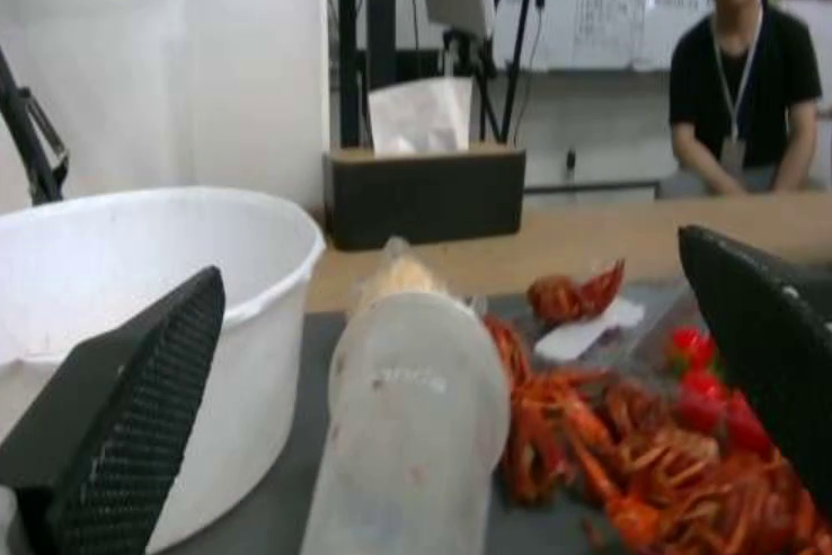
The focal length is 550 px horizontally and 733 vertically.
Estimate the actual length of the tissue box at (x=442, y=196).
approx. 0.24 meters
